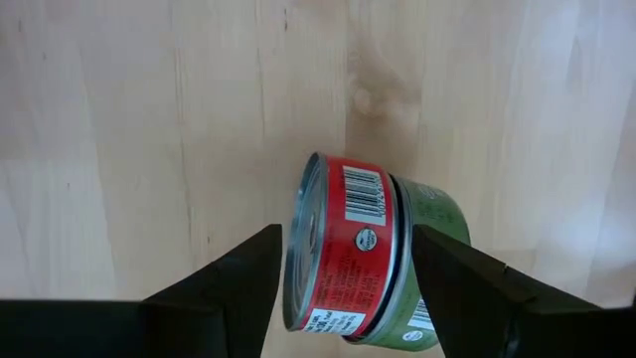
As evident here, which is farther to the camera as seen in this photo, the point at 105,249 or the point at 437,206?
the point at 105,249

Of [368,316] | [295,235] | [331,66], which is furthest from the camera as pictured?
[331,66]

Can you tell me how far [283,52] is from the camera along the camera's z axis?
0.589 ft

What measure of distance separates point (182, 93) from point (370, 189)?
4.78 inches

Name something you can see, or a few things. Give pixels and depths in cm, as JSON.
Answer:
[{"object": "red-and-green seafood can", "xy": [363, 253], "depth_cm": 11.6}]

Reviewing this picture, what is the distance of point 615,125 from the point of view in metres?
0.217

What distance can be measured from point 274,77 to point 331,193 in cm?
9.4

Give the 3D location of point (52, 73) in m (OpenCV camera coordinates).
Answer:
(-0.142, -0.058, 0.168)

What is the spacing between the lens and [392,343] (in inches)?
5.16

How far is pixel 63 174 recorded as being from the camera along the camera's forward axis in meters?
0.182

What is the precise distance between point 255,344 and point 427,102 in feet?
0.561

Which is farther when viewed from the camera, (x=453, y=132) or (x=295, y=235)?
(x=453, y=132)

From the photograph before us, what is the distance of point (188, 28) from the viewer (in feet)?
0.560

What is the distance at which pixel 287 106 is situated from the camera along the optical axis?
0.188m

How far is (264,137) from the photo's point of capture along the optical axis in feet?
0.625

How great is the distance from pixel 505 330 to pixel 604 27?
9.13 inches

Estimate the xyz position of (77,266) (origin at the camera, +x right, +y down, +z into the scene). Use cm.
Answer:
(-15.1, 5.1, 19.6)

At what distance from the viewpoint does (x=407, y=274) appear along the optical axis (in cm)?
12.1
